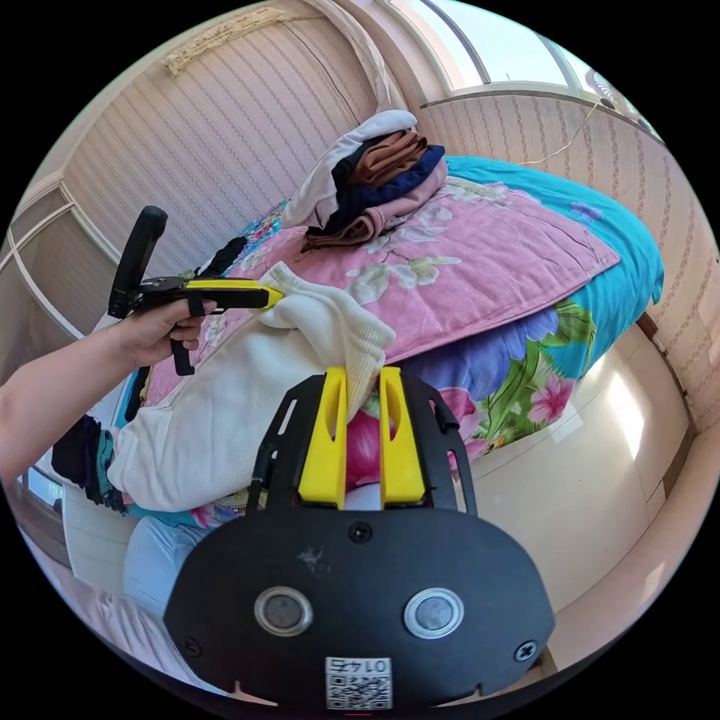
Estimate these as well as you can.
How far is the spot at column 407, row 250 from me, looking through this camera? 38.4 centimeters
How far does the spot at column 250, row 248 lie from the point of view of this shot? 112.2 centimeters
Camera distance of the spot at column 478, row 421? 25.9 centimeters
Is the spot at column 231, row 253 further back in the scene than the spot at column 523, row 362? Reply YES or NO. YES
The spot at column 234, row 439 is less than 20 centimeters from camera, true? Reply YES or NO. NO
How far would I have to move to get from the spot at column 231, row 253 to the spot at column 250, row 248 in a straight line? 24.2 centimeters
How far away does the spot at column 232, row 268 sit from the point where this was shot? 106.3 centimeters
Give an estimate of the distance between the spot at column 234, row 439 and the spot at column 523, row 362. 45.9 centimeters
